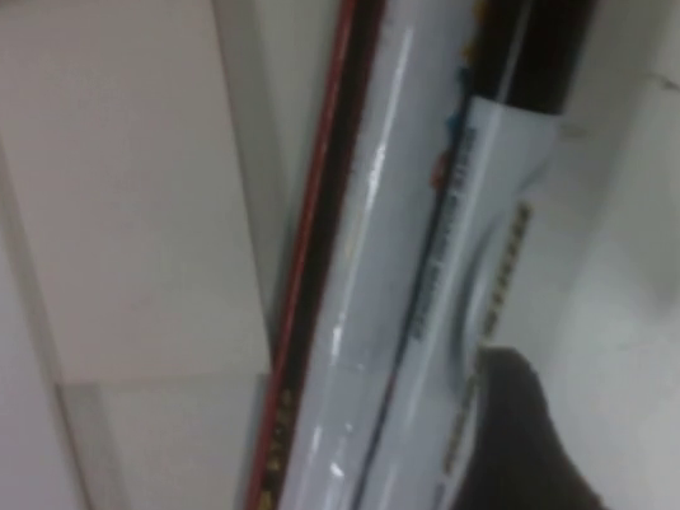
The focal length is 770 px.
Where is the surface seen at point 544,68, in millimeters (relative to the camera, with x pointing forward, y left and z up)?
(121, -32, 29)

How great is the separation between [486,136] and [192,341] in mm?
74

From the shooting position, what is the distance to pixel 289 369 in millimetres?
154

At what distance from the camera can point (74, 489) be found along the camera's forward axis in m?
0.172

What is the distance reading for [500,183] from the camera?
12.5 centimetres

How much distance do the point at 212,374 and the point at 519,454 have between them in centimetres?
9.4

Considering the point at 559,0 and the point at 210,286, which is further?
the point at 210,286

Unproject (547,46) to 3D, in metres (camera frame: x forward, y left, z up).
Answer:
(0.120, -0.032, 0.032)

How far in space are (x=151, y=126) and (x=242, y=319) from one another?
0.138 ft

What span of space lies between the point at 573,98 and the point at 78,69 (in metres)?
0.090

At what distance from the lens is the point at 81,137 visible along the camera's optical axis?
5.76 inches

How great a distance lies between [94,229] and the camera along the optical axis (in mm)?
152

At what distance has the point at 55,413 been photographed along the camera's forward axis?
16.6cm

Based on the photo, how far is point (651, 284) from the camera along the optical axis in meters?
0.149

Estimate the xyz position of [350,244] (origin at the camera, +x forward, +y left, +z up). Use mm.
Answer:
(135, -2, 2)

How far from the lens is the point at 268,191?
0.146 metres

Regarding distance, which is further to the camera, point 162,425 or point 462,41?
point 162,425

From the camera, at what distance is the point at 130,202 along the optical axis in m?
0.150

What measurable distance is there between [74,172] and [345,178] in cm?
5.3
